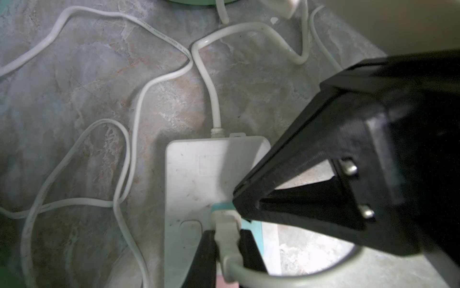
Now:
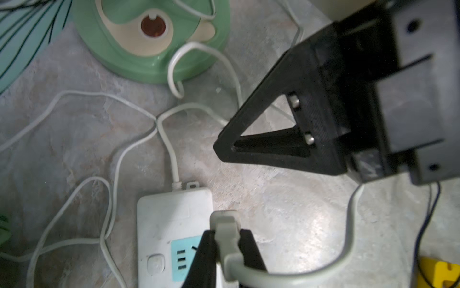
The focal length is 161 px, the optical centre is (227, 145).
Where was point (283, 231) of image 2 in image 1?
hidden
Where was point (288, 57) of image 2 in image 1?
moved
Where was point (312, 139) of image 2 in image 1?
moved
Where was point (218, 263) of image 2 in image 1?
on the gripper
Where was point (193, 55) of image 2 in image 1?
out of view
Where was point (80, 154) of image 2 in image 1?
[91, 93]
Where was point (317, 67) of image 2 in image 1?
moved
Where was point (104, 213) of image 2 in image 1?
[120, 169]
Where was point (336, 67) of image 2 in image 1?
moved
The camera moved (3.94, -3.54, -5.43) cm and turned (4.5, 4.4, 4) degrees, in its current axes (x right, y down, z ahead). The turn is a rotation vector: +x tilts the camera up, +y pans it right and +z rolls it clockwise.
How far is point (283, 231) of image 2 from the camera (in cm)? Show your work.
Match in image 1: hidden, so can't triangulate
Depth by eye ≈ 19.7 cm
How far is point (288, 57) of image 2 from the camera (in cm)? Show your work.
Match in image 1: it moved, so can't triangulate
Depth by eye ≈ 8.1 cm
